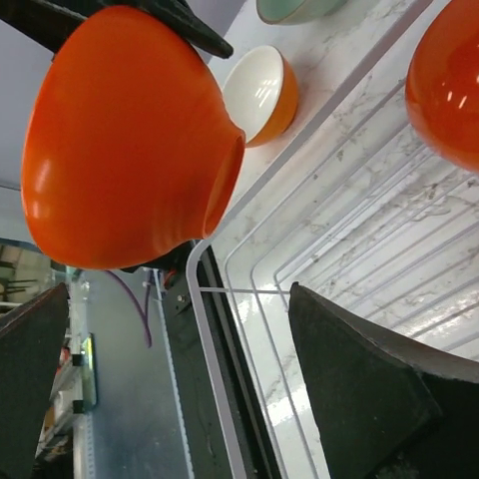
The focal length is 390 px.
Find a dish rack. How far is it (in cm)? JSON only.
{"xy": [356, 215], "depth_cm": 35.5}
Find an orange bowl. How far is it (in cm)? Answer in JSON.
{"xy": [135, 150], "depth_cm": 12.8}
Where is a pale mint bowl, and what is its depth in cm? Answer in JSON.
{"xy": [280, 15], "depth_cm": 43.0}
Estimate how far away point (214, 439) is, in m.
0.466
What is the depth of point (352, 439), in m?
0.094
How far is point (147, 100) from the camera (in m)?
0.128
